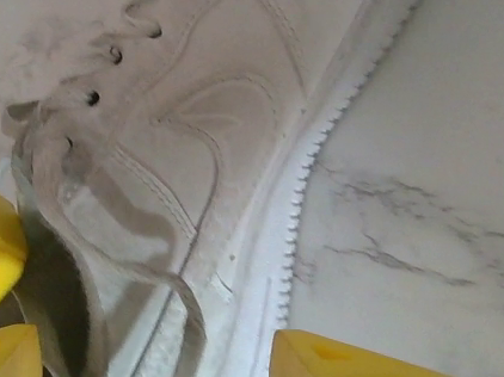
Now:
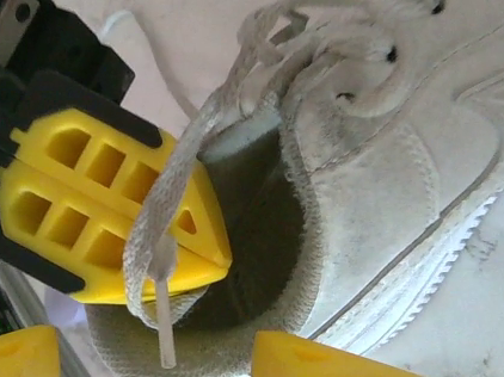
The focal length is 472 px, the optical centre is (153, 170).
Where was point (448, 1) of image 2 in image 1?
[123, 53]
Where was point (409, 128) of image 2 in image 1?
[122, 153]
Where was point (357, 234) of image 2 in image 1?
[118, 261]
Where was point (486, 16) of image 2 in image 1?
[153, 55]
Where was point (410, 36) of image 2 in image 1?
[99, 83]
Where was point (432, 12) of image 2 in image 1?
[114, 63]
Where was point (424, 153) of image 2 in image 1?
[146, 173]
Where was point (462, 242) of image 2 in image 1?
[287, 270]
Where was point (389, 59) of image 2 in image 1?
[90, 103]
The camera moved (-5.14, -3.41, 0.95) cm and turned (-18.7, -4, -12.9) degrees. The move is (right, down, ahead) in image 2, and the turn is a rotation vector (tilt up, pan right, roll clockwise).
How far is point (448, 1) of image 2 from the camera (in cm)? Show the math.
In image 1: (123, 53)
Lens distortion: small
With the camera's turn undone = (123, 53) rotated by (18.7, 4, 12.9) degrees = (204, -131)
Parallax in x = 204 - 448 = -244 px
Pixels from centre = 204 - 153 = 51 px
Depth = (focal length * move right - pixels from centre * move ahead) / parallax = (472 * (-5.14) - 51 * 0.95) / (-244) = (-2426.08 - 48.45) / (-244) = -2474.53 / (-244) = 10.1 cm
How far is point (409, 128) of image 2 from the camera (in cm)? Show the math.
In image 1: (122, 153)
Lens distortion: small
With the camera's turn undone = (122, 153) rotated by (18.7, 4, 12.9) degrees = (177, -11)
Parallax in x = 177 - 409 = -232 px
Pixels from centre = 177 - 153 = 24 px
Depth = (focal length * move right - pixels from centre * move ahead) / parallax = (472 * (-5.14) - 24 * 0.95) / (-232) = (-2426.08 - 22.8) / (-232) = -2448.88 / (-232) = 10.6 cm
